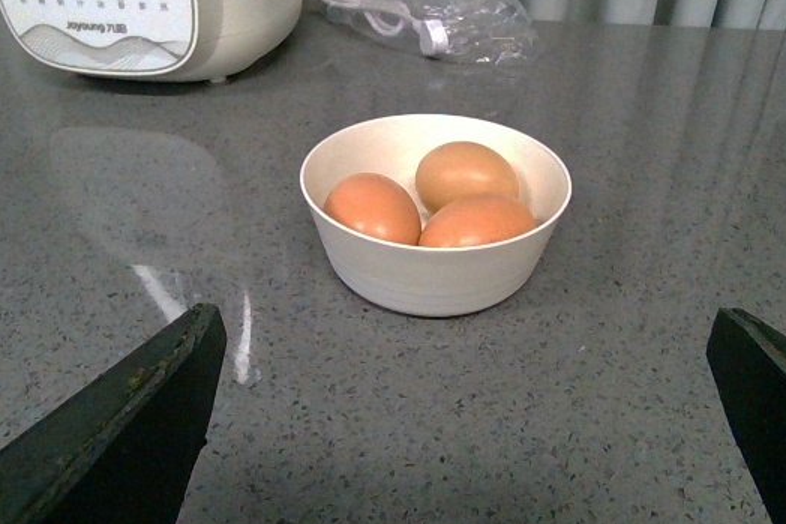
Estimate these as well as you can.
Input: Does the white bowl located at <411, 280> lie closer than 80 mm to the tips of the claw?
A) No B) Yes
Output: A
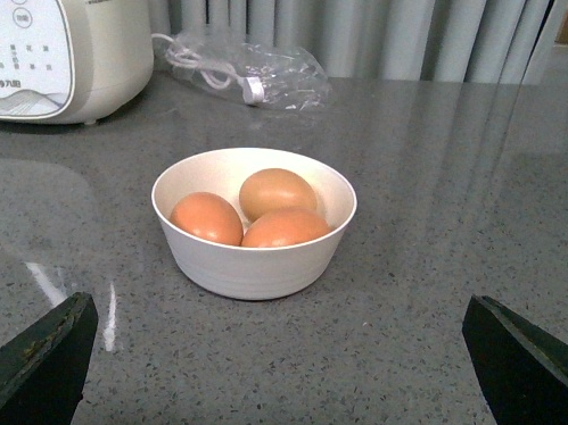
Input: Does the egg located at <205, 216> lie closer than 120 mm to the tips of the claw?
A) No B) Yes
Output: A
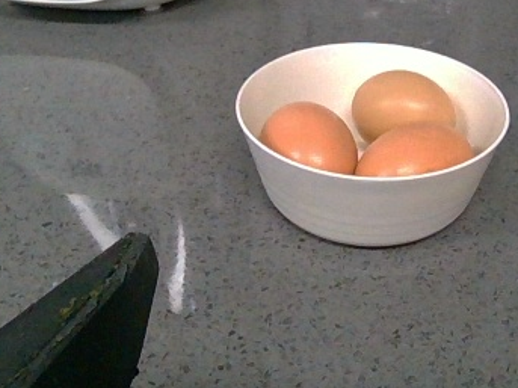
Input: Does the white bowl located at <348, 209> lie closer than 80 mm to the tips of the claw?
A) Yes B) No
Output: B
